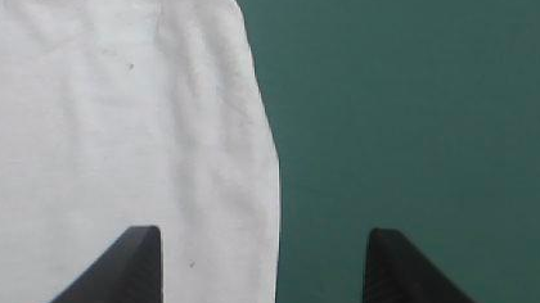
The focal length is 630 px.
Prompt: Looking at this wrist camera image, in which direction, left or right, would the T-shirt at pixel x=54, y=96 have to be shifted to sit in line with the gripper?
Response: right

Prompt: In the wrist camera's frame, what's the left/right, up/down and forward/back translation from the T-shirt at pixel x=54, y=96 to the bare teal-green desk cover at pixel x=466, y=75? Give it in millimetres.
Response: 224 right / 13 up / 20 forward

